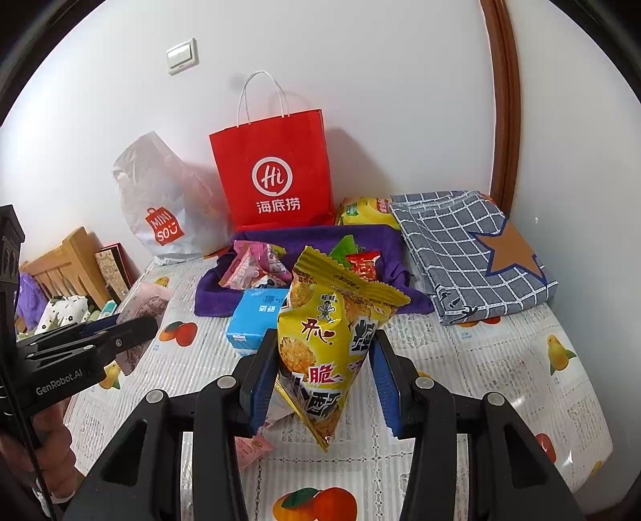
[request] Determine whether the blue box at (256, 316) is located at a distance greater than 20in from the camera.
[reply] no
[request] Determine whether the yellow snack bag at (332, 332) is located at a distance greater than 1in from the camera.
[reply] yes
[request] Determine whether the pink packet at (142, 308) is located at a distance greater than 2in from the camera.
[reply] yes
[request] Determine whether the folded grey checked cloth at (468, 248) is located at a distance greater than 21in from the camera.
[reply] no
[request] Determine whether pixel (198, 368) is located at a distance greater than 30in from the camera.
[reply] no
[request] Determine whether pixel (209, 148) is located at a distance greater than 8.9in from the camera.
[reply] yes
